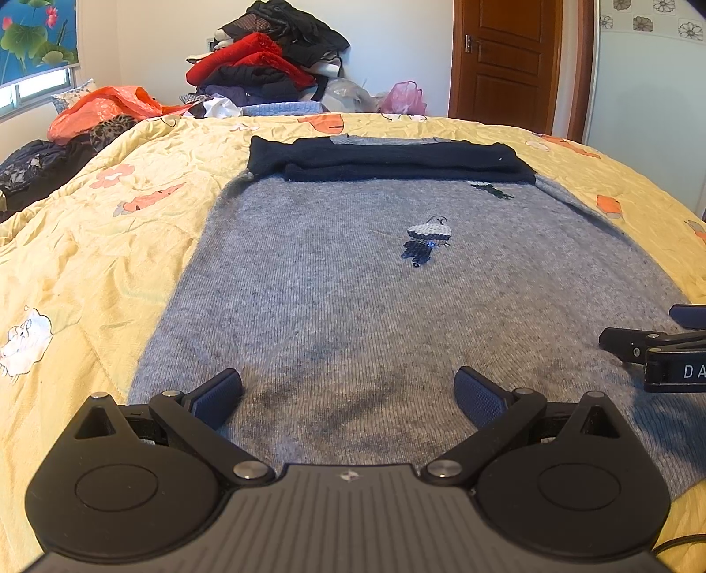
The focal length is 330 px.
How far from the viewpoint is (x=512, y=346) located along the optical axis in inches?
6.08

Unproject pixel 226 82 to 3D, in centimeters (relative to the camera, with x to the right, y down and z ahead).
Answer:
(-62.2, -108.1, 135.9)

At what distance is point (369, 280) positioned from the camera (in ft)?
0.655

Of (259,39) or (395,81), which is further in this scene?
(395,81)

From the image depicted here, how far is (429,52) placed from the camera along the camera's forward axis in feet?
6.025

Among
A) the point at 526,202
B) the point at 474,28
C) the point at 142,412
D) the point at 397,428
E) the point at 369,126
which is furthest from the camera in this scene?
the point at 474,28

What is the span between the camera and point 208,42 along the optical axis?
175.6 centimetres

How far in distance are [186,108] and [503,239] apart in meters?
0.933

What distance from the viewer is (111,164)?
468 millimetres

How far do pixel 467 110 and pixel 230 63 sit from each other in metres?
1.665

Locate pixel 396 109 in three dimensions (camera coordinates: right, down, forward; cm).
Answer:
(30.8, -116.1, 185.3)

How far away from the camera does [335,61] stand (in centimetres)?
178.7

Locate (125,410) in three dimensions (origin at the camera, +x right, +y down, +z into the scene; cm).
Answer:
(-6.8, 3.6, 8.0)

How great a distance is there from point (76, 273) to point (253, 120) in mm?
539

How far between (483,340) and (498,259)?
0.083 metres

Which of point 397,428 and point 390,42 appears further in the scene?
point 390,42

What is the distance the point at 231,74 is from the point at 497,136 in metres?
1.414

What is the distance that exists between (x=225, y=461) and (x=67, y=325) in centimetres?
19.7

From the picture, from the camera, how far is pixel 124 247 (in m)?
0.239

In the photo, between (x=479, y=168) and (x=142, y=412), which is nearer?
(x=142, y=412)

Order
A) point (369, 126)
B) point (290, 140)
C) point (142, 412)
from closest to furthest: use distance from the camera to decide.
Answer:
point (142, 412) < point (290, 140) < point (369, 126)

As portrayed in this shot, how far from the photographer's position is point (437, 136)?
1.730 feet

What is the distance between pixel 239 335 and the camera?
165 mm
